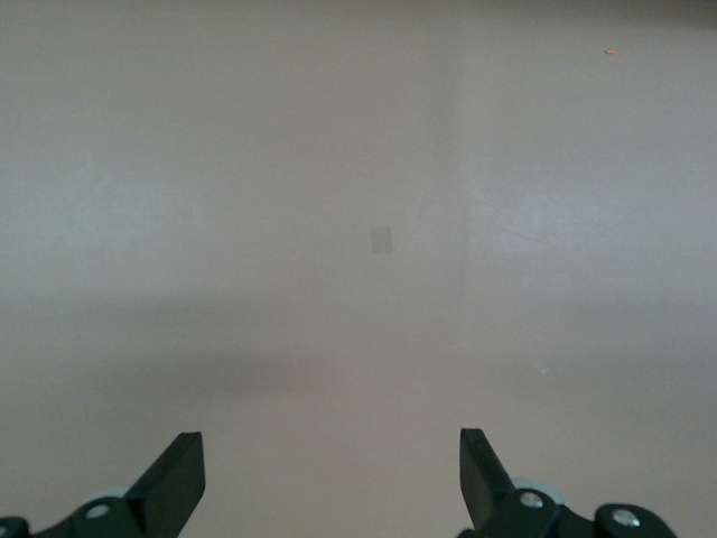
Question: the depth at point (114,458) (centimeters)? Round it.
Answer: 50

Question: the depth at point (392,39) (centimeters)? Round it.
Answer: 49

Question: the depth at point (67,268) (centimeters)? Round it.
Answer: 49

Question: the depth at point (484,116) (centimeters)? Round it.
Answer: 49

